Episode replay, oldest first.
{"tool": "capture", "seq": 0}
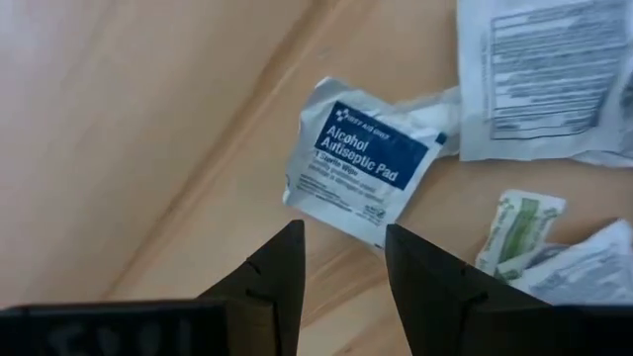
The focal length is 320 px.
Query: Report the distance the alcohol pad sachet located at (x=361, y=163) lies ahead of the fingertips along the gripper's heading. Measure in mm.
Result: 15 millimeters.
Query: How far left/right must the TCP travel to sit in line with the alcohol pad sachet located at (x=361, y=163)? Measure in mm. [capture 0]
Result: Right 5 millimeters.
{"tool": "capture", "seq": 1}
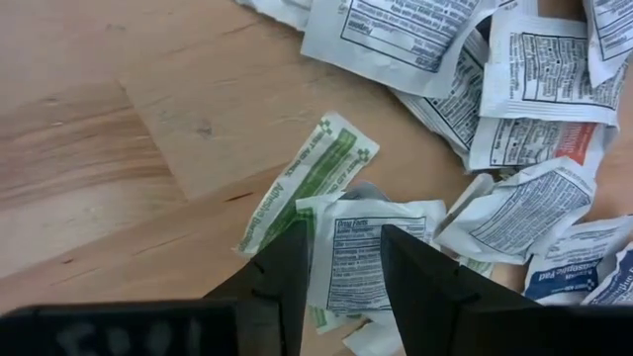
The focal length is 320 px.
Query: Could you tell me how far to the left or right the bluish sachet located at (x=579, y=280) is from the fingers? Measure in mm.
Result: Right 109 millimeters.
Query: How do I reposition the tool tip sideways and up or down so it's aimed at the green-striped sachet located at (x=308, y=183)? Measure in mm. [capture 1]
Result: Left 14 millimeters, up 17 millimeters.
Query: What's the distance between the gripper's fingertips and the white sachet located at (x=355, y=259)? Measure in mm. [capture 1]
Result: 14 millimeters.
